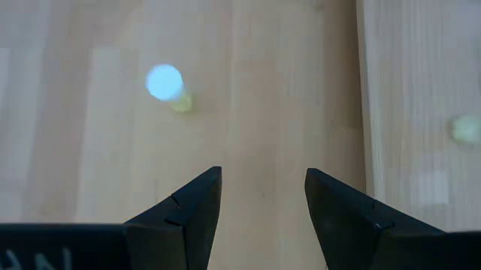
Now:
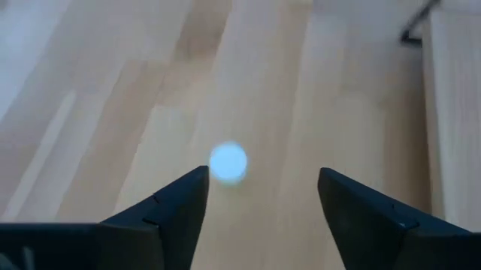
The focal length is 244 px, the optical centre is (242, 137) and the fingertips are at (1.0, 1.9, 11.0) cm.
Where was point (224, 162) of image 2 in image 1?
[164, 86]
